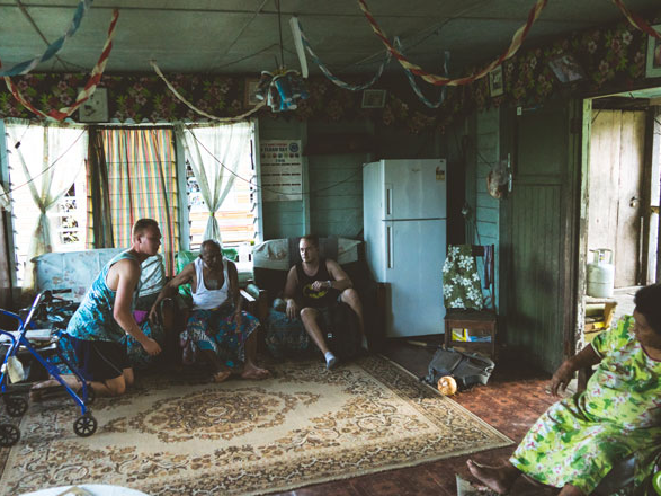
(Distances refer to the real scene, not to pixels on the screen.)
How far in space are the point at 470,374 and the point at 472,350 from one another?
602mm

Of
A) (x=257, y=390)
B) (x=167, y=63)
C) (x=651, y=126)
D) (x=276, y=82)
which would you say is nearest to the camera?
(x=276, y=82)

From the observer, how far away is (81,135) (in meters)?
5.43

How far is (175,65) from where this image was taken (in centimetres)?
522

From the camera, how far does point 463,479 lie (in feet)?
9.75

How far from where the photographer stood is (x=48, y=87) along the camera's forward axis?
17.3 feet

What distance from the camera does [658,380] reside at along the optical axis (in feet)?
7.76

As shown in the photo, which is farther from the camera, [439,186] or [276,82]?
[439,186]

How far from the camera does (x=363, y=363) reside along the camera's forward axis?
4947mm

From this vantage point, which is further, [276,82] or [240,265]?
[240,265]

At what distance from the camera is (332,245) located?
595 centimetres

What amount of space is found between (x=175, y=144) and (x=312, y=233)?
1.62m

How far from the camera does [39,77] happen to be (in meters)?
5.21

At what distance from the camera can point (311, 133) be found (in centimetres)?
603

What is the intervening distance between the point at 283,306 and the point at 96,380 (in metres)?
1.67

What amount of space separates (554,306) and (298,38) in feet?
9.40

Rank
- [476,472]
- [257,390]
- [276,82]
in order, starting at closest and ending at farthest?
[476,472] < [276,82] < [257,390]

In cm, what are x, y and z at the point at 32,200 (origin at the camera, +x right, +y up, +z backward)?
(-267, 43, -529)

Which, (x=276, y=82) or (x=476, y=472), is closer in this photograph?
(x=476, y=472)

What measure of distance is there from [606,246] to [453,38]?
12.8 feet

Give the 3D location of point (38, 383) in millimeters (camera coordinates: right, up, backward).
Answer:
(-1907, -887, -3860)

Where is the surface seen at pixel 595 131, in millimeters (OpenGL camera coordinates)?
(3065, 1351, -6956)

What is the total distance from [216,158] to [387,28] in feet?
7.79
